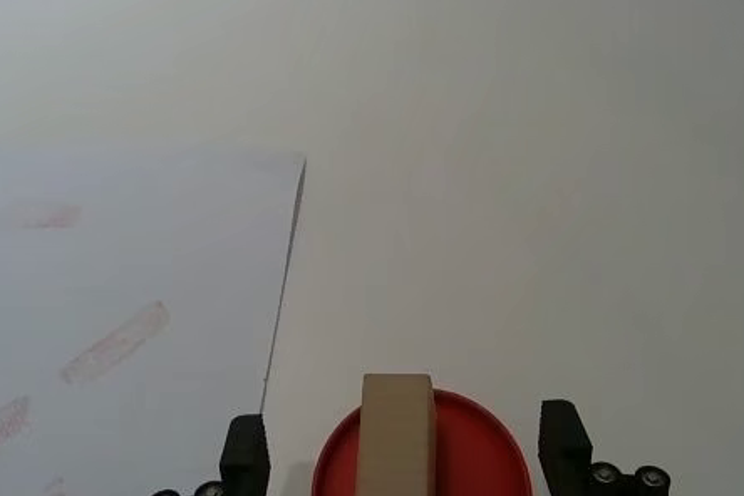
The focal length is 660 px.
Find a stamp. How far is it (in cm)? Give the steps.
Pixel: (396, 465)
Endpoints: (357, 470), (434, 470)
Apparent size = 434 - 357 = 77 px
Real size: about 2.0 cm
Distance = focal length * real size / apparent size = 660 * 2.0 / 77 = 17.1 cm
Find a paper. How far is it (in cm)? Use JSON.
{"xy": [54, 342], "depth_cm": 24.5}
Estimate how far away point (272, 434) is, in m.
0.221
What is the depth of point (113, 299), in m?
0.254
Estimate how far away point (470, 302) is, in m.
0.246
